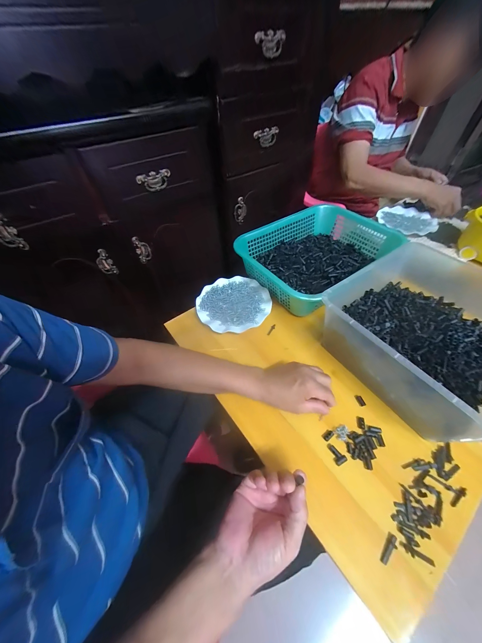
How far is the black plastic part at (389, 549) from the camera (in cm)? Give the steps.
Edge pixels: (394, 534), (384, 565)
True size ≈ 4.2 cm
Apparent size = √((394 - 384)² + (565 - 534)²) = 33 px
Focal length ≈ 220 px
Depth = focal length × true size / apparent size = 220 × 4.2 / 33 = 28.0 cm
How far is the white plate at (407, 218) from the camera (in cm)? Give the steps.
Edge pixels: (378, 210), (436, 230)
True size ≈ 21.7 cm
Apparent size = √((436 - 378)² + (230 - 210)²) = 61 px
Depth = focal length × true size / apparent size = 220 × 21.7 / 61 = 78.3 cm
